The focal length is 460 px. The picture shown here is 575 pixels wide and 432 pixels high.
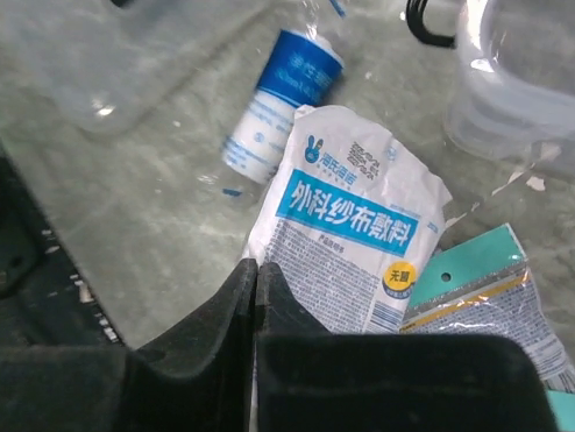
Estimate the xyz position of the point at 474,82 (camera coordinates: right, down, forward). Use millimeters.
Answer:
(53, -38, 130)

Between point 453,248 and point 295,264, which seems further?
point 453,248

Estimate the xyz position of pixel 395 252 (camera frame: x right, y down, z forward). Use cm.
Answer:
(4.1, 1.4, 17.7)

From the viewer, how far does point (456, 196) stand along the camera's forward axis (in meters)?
0.246

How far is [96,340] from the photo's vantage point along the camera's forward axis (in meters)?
0.302

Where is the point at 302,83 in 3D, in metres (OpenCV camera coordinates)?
(0.007, -0.069, 0.237)

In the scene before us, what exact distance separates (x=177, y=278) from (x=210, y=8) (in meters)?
0.170

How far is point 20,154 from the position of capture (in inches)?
12.60

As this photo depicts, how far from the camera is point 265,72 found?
0.244 metres

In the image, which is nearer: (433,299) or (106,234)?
(433,299)

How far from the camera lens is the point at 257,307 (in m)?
0.101

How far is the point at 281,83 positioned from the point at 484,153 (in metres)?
0.113

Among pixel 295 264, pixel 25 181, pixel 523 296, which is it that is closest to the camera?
pixel 295 264

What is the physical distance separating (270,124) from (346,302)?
111mm

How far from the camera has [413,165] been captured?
0.181 metres

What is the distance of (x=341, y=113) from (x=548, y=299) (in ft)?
0.509

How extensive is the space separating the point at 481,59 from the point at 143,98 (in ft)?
0.731

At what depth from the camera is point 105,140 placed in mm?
302

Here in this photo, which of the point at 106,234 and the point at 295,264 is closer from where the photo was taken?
the point at 295,264

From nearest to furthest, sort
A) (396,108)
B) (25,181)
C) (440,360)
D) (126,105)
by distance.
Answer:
(440,360), (396,108), (126,105), (25,181)

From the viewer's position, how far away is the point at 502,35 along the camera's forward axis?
0.787ft

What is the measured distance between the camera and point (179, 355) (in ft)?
0.242

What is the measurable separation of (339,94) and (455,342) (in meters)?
0.242
